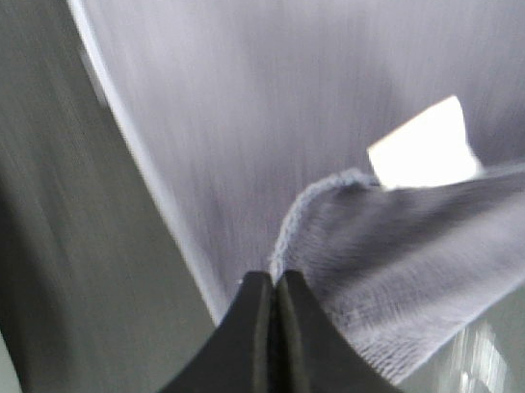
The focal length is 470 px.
the small white label at (x=428, y=153) span across (m): 0.056
